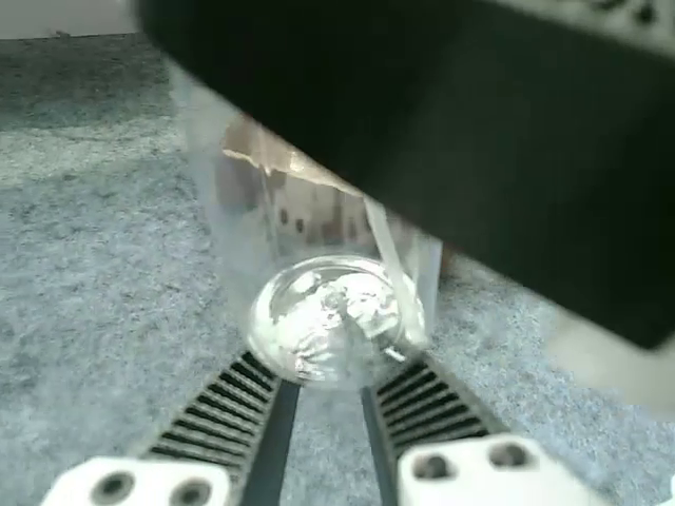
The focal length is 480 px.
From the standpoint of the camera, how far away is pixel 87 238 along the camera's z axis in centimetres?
27.9

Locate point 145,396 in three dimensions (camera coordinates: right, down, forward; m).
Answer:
(-0.088, 0.066, 0.218)

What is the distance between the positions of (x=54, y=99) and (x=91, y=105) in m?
0.027

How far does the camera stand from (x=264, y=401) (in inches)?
3.89

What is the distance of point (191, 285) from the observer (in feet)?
0.888

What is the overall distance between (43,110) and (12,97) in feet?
0.095

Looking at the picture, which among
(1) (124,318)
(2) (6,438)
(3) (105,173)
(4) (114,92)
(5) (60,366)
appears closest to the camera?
(2) (6,438)

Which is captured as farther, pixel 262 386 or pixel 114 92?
pixel 114 92

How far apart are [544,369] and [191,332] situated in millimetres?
205

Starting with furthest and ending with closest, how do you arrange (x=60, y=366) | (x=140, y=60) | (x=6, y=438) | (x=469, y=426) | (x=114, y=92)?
(x=140, y=60) → (x=114, y=92) → (x=60, y=366) → (x=6, y=438) → (x=469, y=426)

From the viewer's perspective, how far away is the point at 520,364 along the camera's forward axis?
0.284 meters

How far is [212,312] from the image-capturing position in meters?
0.260

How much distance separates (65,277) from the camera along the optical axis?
255 mm

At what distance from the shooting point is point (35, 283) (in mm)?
249

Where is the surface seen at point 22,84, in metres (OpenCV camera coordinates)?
(-0.253, -0.134, 0.382)

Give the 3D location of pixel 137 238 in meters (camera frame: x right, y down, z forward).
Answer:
(-0.121, -0.008, 0.288)

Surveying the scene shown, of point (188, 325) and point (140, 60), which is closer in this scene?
point (188, 325)

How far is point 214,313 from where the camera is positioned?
26.0 cm

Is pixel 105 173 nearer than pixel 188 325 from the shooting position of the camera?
No

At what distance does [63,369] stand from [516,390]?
0.232 m

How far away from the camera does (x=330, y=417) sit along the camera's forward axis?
23.1 cm

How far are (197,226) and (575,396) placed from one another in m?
0.251

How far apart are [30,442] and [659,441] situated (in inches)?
12.38
